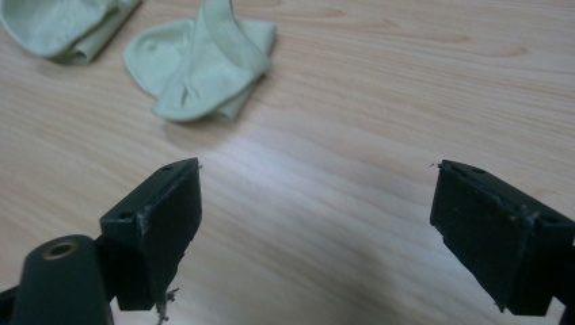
Prompt: Give me the depth of the spot at pixel (x=392, y=79). In cm, please. Just the number.
Response: 18.0

Prompt: is the spot at pixel (x=296, y=141) nearer to camera compared to the spot at pixel (x=130, y=46)
Response: yes

Prompt: between the spot at pixel (x=143, y=174) and the spot at pixel (x=197, y=25) which is further from camera
Response: spot at pixel (x=197, y=25)

Prompt: What's the range from the camera to the spot at pixel (x=50, y=140), in cm? Just the number.
Response: 17.7

Prompt: How far does the camera sit from the spot at pixel (x=450, y=184), in cm? Just the number.
Response: 8.6

